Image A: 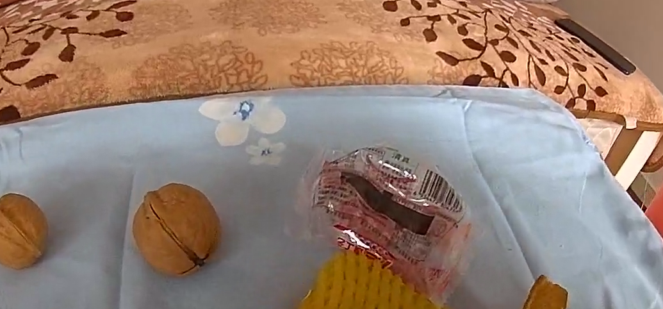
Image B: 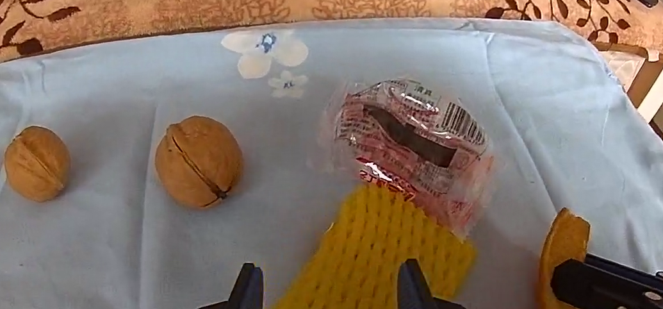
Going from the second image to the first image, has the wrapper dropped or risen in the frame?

dropped

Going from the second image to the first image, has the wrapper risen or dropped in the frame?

dropped

